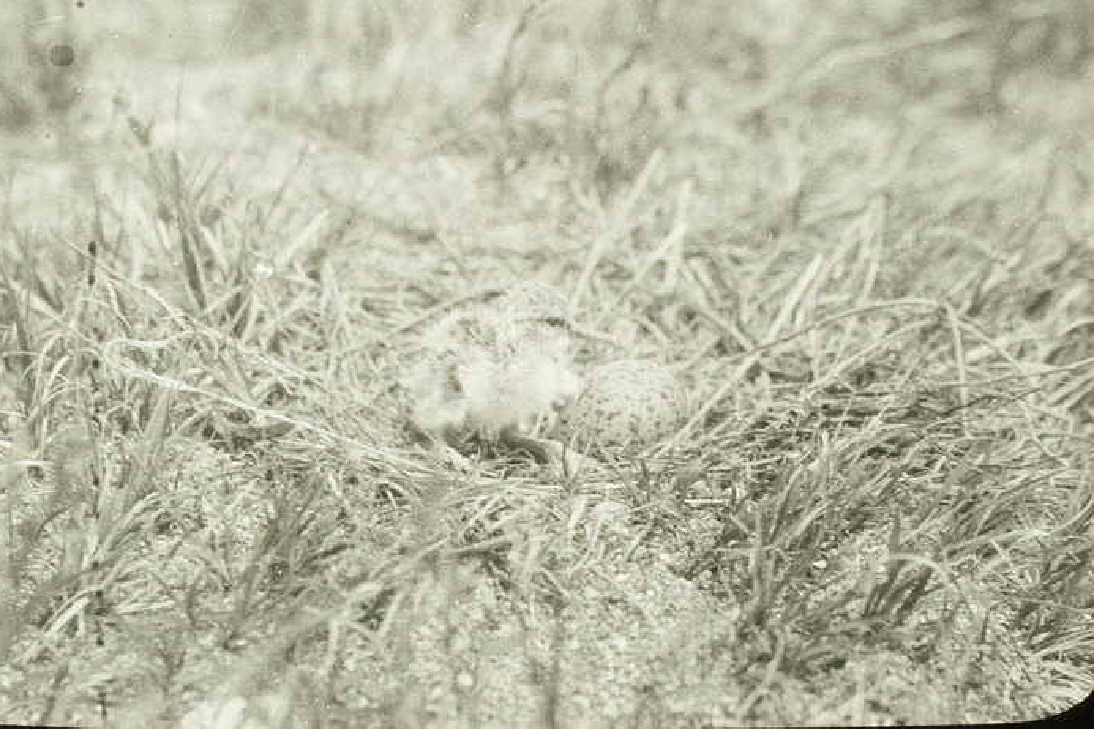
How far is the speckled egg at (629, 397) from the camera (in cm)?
90.6
